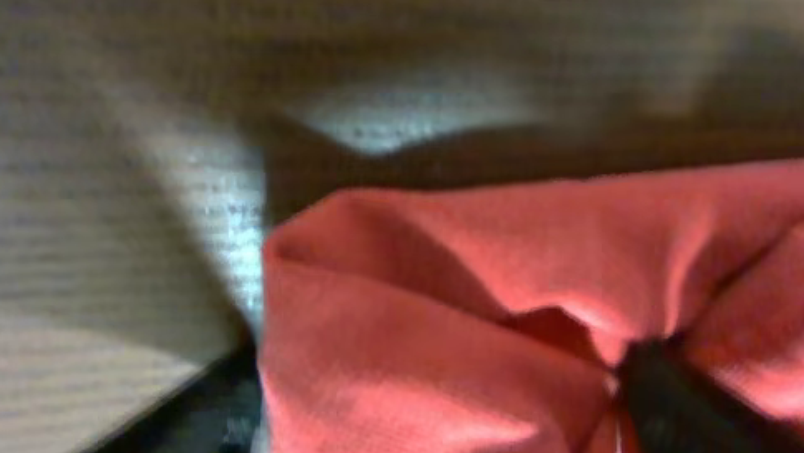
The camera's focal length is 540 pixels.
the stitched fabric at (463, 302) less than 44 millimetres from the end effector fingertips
Yes.
